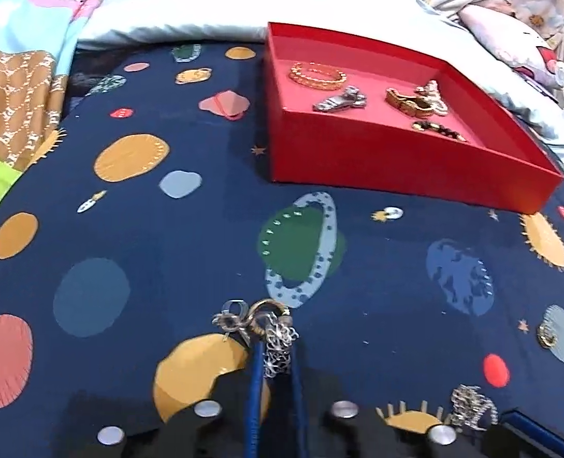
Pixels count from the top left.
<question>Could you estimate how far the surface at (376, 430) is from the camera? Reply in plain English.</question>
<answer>The estimated depth of the surface at (376, 430) from the camera is 6.3 centimetres.</answer>
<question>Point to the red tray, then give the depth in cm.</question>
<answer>(379, 166), 18.4 centimetres</answer>
